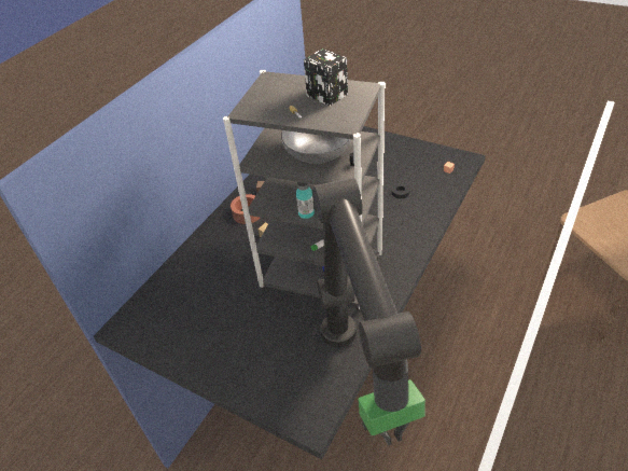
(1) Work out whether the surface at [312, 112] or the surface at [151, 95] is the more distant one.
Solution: The surface at [151, 95].
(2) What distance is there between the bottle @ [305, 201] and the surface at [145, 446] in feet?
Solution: 5 feet.
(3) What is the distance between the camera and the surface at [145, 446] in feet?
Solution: 8 feet.
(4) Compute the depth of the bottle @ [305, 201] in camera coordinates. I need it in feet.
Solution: 5 feet.
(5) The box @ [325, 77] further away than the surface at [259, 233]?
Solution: No.
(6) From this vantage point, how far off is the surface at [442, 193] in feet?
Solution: 7 feet.
